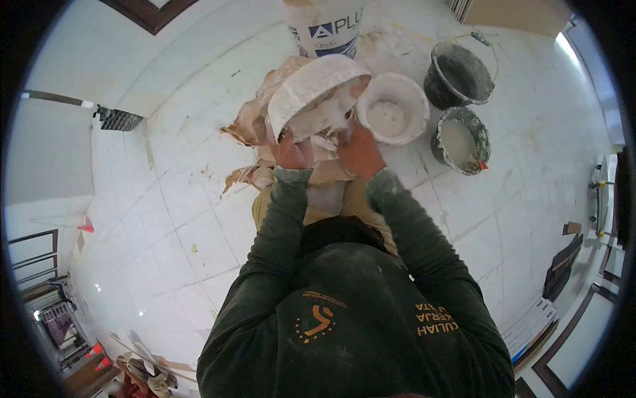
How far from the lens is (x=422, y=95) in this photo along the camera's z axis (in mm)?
576

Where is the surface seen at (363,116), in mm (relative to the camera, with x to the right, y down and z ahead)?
(149, -268, 629)

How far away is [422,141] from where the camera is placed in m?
0.76

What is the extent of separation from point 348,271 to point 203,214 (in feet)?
2.63

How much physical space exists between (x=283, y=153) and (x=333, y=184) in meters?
0.38

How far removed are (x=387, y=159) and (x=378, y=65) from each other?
0.42m

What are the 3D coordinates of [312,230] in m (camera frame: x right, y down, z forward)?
(-0.013, 0.077, 0.488)

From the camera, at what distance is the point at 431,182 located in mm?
743

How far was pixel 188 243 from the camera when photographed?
87.4 centimetres

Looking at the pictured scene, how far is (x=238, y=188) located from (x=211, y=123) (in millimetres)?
357

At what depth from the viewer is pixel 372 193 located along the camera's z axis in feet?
1.08

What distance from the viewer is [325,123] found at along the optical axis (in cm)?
36.7

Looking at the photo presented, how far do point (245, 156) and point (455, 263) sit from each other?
82.9 centimetres

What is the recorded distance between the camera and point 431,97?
70.4cm

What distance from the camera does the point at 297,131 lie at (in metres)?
0.35

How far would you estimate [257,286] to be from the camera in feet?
0.96

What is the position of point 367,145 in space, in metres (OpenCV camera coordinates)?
(0.082, -0.088, 0.327)

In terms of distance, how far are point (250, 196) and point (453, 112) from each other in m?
0.88
